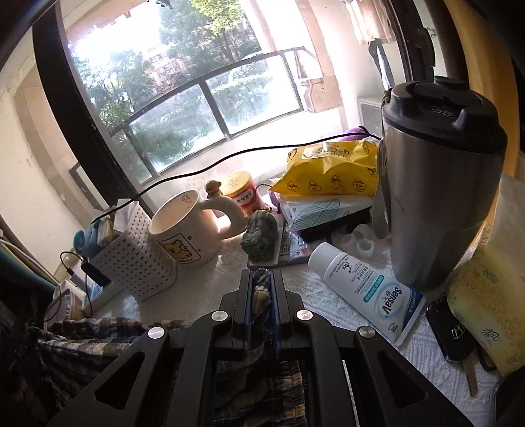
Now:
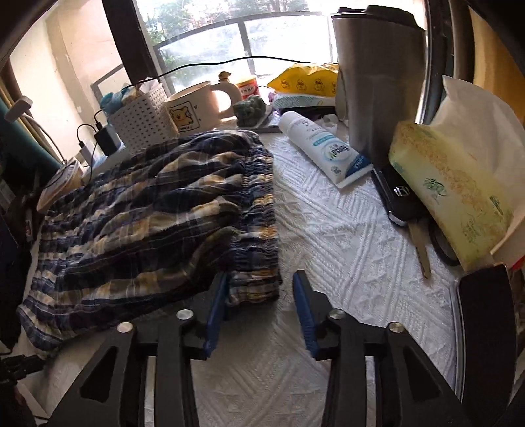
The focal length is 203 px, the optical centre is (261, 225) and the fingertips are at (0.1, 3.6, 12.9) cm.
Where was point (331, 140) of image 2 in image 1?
[382, 287]
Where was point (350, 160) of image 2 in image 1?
[405, 305]
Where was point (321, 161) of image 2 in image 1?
[375, 319]
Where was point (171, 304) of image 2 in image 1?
out of view
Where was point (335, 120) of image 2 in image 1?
[370, 234]
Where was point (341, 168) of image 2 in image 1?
[397, 322]
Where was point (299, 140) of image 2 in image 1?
[343, 292]
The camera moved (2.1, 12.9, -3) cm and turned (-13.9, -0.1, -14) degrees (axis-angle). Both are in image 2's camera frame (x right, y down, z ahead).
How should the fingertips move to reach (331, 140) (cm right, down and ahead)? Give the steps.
Match in image 1: (382, 287)
Lens distortion: too large to triangulate
Depth ~ 18.9 cm
Right of the camera ~ 7.3 cm
Down from the camera ~ -8.8 cm
Offset = (right, down, depth) - fingertips = (7.3, -8.8, 18.9) - (0.1, 3.6, 12.9) = (7.2, -12.4, 6.0) cm
Is that point where the fingertips would close? no
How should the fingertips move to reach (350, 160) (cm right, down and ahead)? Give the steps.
Match in image 1: (405, 305)
Lens distortion: too large to triangulate
Depth ~ 17.9 cm
Right of the camera ~ 8.9 cm
Down from the camera ~ -6.5 cm
Offset = (right, down, depth) - fingertips = (8.9, -6.5, 17.9) - (0.1, 3.6, 12.9) = (8.8, -10.1, 5.0) cm
Is that point where the fingertips would close? no
